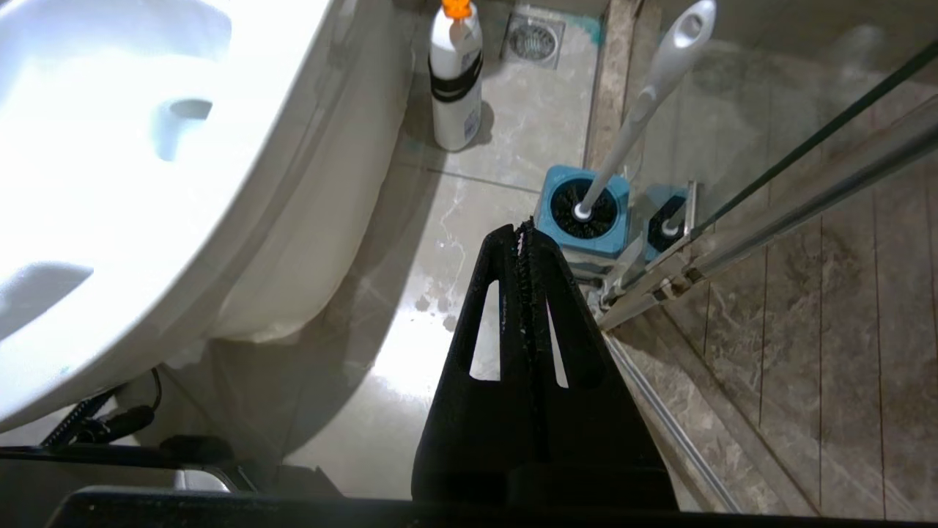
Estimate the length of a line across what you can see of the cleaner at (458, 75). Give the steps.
Real size ≈ 6.9 cm
Opposite edges: (429, 75), (481, 75)
Size in pixels = 481 - 429 = 52 px
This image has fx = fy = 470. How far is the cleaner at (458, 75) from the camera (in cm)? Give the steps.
Depth = focal length * real size / size in pixels = 470 * 6.9 / 52 = 62.4 cm
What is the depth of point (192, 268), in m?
0.291
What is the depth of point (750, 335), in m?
0.652
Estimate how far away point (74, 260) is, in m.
0.417
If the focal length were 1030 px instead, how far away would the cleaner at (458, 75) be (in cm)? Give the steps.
Depth = focal length * real size / size in pixels = 1030 * 6.9 / 52 = 136.7 cm
